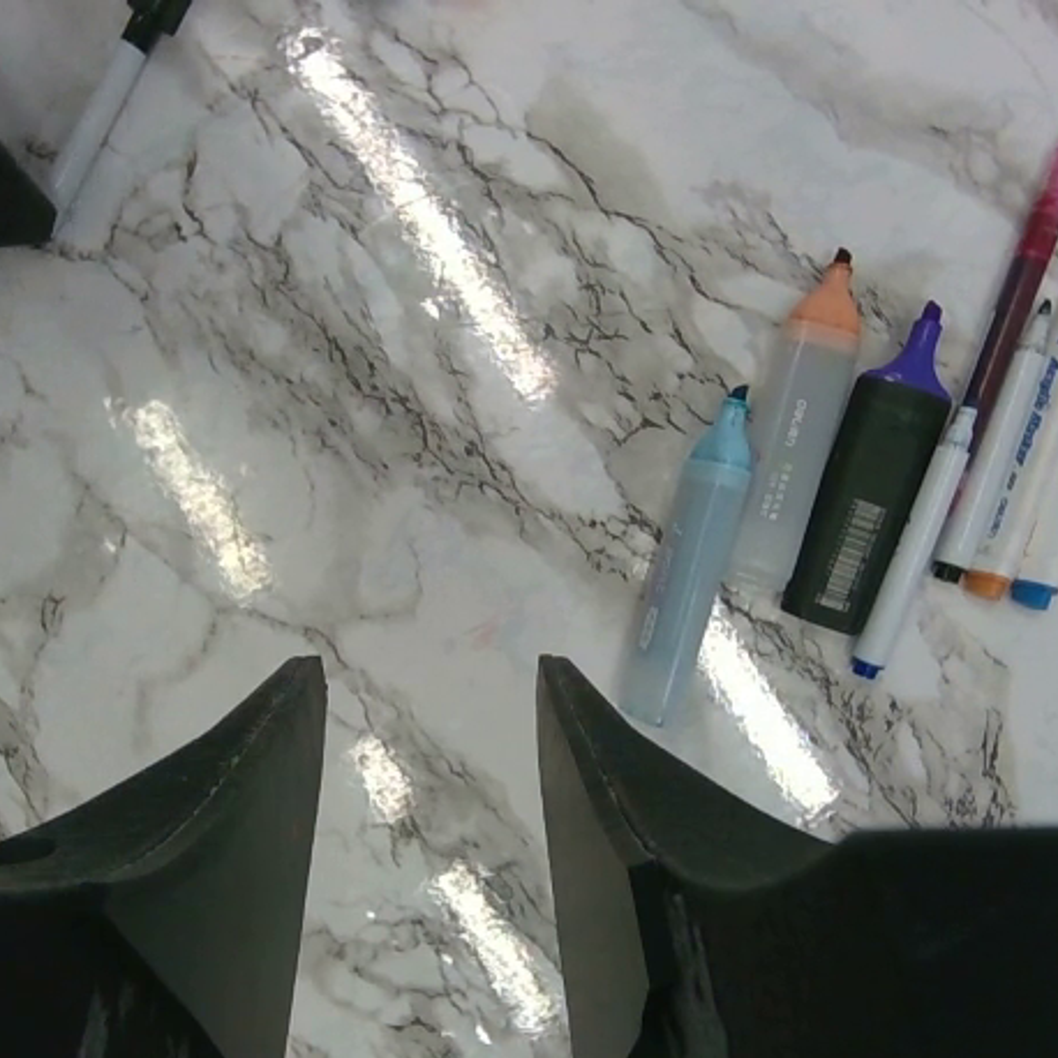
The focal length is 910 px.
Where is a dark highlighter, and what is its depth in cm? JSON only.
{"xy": [899, 405], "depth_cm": 25.8}
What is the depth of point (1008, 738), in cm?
27.3
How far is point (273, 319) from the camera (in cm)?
29.2
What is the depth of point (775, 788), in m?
0.280
